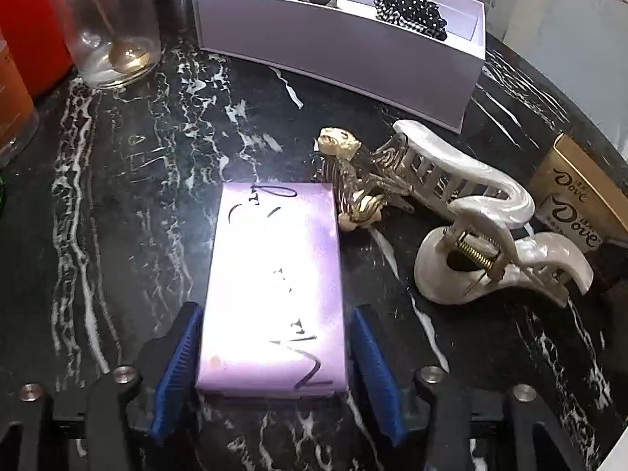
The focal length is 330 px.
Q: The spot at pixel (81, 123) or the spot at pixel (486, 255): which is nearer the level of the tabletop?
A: spot at pixel (81, 123)
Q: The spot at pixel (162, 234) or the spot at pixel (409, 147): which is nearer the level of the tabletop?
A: spot at pixel (162, 234)
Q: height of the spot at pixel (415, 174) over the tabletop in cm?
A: 2.3
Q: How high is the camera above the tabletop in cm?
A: 12.6
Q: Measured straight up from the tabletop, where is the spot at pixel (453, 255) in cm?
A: 1.8
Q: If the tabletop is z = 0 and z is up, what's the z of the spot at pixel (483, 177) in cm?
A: 3.5
